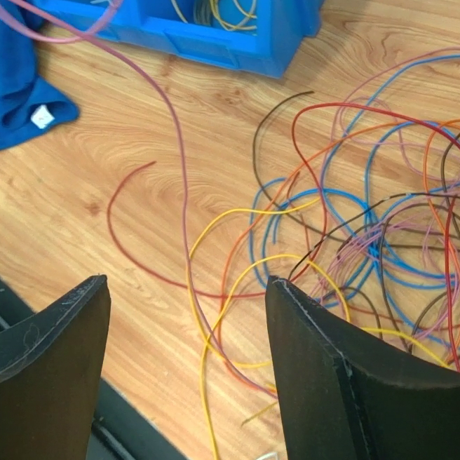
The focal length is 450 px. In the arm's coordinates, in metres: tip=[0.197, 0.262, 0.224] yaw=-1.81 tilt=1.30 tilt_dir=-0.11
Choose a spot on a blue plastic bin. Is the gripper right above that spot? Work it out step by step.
Blue plastic bin: at (256, 51)
Where the gripper would land: (308, 361)
Offset right in the image ≈ -0.004 m
Offset up in the image ≈ 0.232 m
Image right, in the arm's axes = (cos(yaw), sin(yaw)) = (cos(-1.81), sin(-1.81)) = (-0.237, -0.972)
Image up, in the arm's axes = (-sin(yaw), cos(yaw)) = (0.972, -0.237)
Move = offset right · image right + offset up · image up = -0.004 · (-0.237, -0.972) + 0.232 · (0.972, -0.237) = (0.226, -0.051) m
Goal = tip + move = (0.197, 0.262) + (0.226, -0.051) = (0.423, 0.211) m
Length of the move = √(0.226² + (-0.051)²) = 0.232 m
Lined up (within 0.02 m)? 0.232 ≥ 0.02, so no
